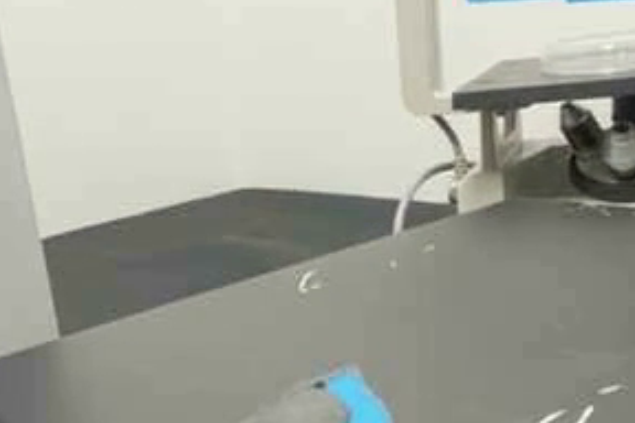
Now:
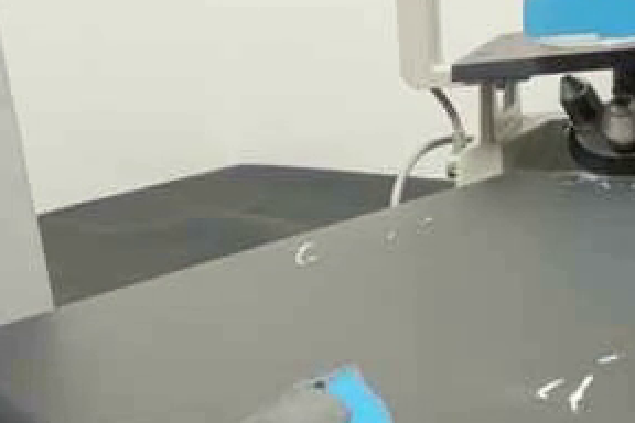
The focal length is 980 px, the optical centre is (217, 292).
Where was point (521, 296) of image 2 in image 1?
[523, 325]
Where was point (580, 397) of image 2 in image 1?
out of view
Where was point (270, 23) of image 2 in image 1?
[272, 49]
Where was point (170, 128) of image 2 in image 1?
[174, 153]
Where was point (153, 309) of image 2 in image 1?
[157, 337]
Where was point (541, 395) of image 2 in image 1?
out of view
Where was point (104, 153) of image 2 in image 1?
[108, 177]
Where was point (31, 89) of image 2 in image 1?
[36, 115]
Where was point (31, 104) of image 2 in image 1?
[36, 130]
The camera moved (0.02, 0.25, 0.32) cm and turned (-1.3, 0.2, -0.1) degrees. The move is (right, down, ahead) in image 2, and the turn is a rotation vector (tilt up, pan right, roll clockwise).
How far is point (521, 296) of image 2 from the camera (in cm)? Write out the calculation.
Same point in image 1: (523, 325)
Lens distortion: small
Without the rotation = (523, 325) rotated by (1.3, -0.2, 0.1) degrees = (519, 303)
Parallax in y = 303 − 296 = 7 px, too small to triangulate
Estimated depth ≈ 32.5 cm
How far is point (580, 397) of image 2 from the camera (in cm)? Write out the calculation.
Same point in image 1: out of view, so can't triangulate
Estimated depth ≈ 24.9 cm
